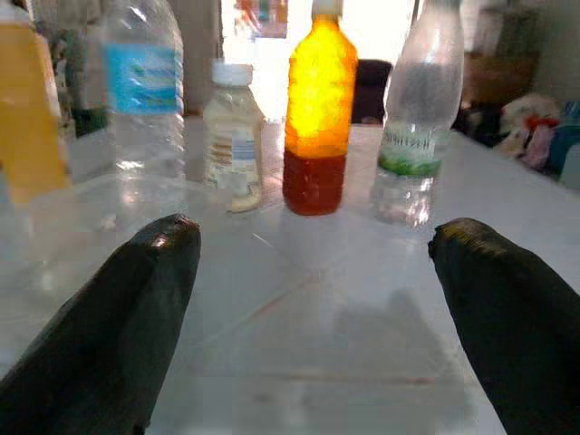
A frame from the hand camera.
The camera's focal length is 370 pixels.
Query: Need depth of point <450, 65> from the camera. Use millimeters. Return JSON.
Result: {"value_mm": 291}
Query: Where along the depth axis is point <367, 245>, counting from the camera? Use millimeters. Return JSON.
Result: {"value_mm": 302}
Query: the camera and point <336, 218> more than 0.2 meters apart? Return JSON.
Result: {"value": true}
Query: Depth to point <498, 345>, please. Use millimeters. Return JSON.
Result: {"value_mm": 73}
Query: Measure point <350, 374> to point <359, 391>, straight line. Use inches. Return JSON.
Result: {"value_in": 0.4}
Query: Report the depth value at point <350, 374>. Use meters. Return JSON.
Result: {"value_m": 0.179}
